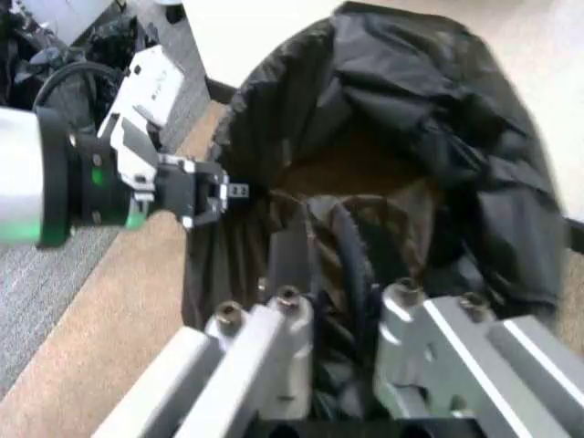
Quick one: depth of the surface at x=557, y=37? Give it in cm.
38.2 centimetres
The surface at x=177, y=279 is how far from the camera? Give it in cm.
65.5 centimetres
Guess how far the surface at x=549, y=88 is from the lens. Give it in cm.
42.0 centimetres
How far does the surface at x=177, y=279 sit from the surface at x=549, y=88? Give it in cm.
70.8 centimetres
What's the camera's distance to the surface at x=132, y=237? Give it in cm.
72.2 centimetres
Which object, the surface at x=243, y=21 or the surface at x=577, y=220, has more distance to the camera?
the surface at x=243, y=21
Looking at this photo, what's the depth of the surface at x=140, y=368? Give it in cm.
57.7 centimetres
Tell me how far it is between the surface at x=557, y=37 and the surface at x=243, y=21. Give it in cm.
55.4 centimetres
